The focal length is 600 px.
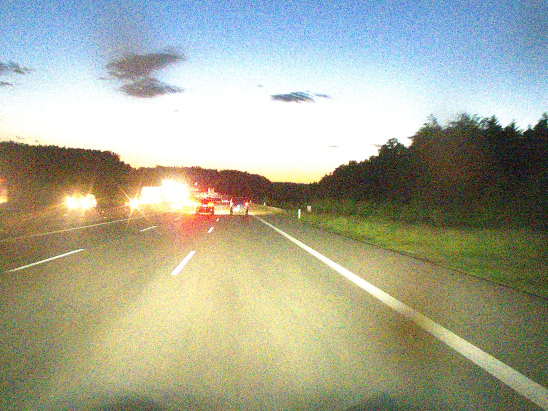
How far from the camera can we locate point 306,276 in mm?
13066

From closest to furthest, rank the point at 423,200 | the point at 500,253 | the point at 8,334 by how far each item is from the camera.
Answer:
the point at 8,334 → the point at 500,253 → the point at 423,200

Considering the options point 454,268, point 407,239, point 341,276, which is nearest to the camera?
point 341,276

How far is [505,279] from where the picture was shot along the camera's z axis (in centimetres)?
1364

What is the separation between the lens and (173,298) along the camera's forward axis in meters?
9.66

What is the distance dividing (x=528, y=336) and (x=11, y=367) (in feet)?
19.4

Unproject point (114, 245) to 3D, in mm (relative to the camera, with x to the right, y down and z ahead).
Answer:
(-5654, 1341, 20999)

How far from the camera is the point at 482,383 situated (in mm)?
5428

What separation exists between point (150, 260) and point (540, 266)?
31.8 feet

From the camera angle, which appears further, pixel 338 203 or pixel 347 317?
pixel 338 203

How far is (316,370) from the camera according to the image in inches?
221

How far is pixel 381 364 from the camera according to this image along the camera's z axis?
590 cm

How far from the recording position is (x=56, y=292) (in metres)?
10.00

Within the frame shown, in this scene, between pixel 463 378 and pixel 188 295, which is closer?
pixel 463 378

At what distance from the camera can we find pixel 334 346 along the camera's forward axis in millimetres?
6609

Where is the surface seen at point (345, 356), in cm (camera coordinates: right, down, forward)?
(73, 146, 612)

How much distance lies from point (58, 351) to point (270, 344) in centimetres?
226

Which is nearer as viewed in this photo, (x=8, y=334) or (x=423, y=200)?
(x=8, y=334)

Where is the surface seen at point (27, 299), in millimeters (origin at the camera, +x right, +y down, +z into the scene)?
(-3811, 1393, 9152)

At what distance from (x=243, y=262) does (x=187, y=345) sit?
929 centimetres

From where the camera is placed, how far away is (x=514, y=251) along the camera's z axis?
17263 mm

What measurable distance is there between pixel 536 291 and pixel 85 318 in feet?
27.6

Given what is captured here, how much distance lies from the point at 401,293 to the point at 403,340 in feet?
12.5
